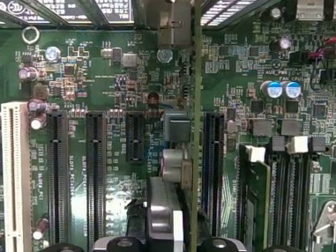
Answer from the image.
What's the difference between how far pixel column 5, row 38 is and how far pixel column 114, row 14 is from the camera? I need it in inches.

Roughly 1.1 inches

Along the viewing direction, how far away is the green motherboard at column 92, row 81? I need it in inches.

Roughly 7.0 inches

How far does pixel column 137, row 102 lie from the point of view of this shot? I need it in inches.

Roughly 7.2 inches

How far are pixel column 5, row 38 and the green motherboard at column 92, row 81 from each other? I need it in inches.

Roughly 2.0 inches

How far would I have to move to get from pixel column 141, row 100 to pixel column 278, row 38 in a straight line? I need it in inches.

Roughly 3.1 inches

